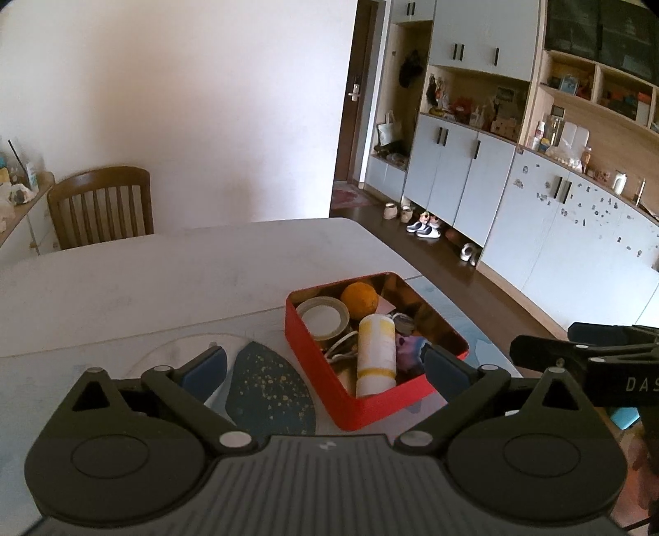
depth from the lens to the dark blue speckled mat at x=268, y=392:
343 mm.
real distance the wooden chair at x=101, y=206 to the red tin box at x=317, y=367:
1143 mm.
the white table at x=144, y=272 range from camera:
491 mm.
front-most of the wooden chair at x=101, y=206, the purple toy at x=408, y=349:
The purple toy.
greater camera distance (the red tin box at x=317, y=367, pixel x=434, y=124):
Pixel x=434, y=124.
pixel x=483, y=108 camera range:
2011 mm.
